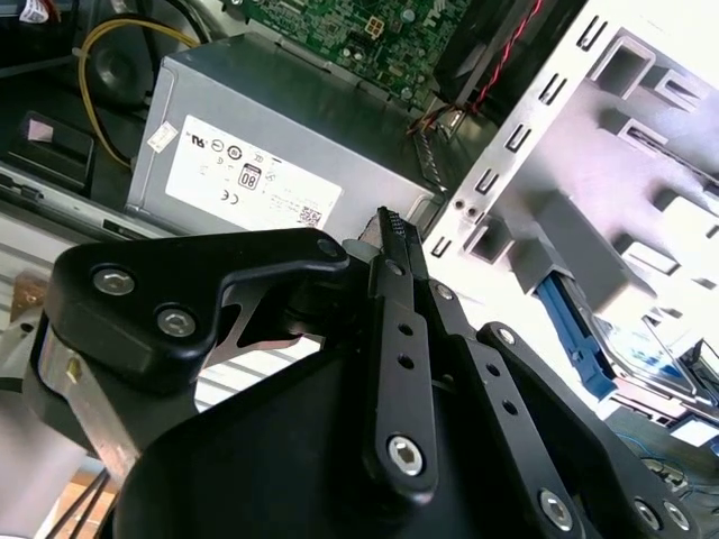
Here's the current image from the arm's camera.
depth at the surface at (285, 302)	11 centimeters
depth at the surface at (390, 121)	29 centimeters
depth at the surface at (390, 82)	32 centimeters
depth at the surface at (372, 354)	8 centimeters
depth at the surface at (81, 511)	45 centimeters
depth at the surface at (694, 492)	192 centimeters
